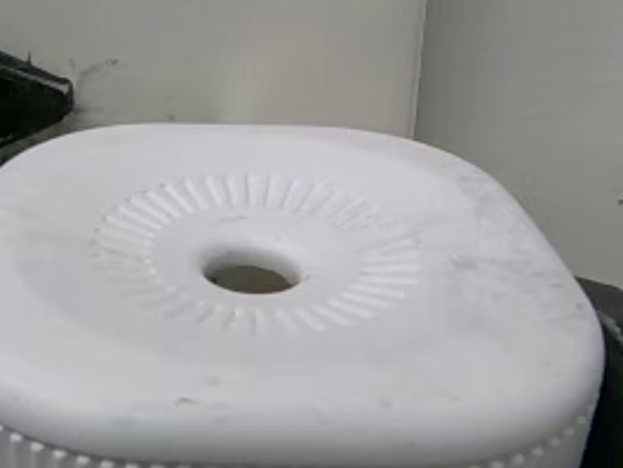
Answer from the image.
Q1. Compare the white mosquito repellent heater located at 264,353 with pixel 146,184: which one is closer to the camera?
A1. the white mosquito repellent heater located at 264,353

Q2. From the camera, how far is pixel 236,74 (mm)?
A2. 135 millimetres

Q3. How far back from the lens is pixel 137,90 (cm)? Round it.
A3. 14 centimetres

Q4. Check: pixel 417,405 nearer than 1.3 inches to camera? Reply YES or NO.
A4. NO

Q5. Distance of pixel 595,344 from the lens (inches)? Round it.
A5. 3 inches

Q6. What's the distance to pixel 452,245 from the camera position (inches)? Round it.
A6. 3 inches

